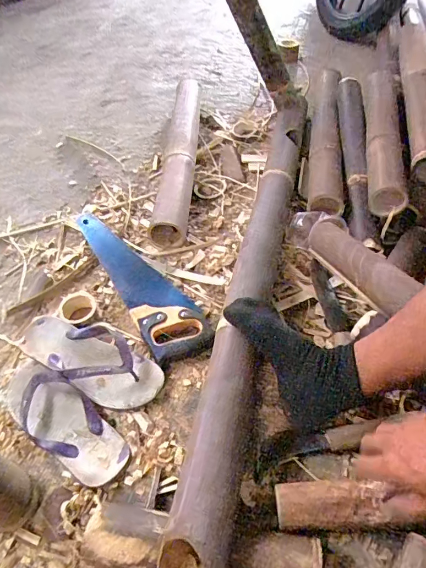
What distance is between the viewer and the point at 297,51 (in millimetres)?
1385

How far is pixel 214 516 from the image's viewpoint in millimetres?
487

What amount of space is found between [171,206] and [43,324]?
1.192ft

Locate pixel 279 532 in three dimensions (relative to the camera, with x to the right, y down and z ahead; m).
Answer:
(0.082, 0.305, 0.515)

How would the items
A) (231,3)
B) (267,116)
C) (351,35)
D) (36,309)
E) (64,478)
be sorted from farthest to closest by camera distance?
(351,35)
(267,116)
(231,3)
(36,309)
(64,478)

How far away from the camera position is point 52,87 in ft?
4.36

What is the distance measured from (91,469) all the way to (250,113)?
3.262 ft

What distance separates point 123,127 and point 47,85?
14.72 inches

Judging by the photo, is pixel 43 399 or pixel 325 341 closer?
pixel 43 399

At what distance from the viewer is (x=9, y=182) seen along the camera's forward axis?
1032 millimetres

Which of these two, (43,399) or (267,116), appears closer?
(43,399)

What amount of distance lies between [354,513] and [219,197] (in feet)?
2.26

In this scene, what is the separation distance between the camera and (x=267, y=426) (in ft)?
1.99

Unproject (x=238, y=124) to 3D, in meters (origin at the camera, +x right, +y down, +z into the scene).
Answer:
(0.070, -0.437, 1.150)

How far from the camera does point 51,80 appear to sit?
1.36 meters

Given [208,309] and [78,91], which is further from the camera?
[78,91]

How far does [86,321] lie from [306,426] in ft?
1.32

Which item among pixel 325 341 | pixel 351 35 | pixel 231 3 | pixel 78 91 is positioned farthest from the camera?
pixel 351 35

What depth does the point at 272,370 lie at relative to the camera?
2.029ft

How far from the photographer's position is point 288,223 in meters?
0.87

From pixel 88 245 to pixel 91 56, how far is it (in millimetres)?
890

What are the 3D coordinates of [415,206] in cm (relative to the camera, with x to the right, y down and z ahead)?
(38.7, -14.9, 80.2)

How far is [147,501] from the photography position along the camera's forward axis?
1.874ft
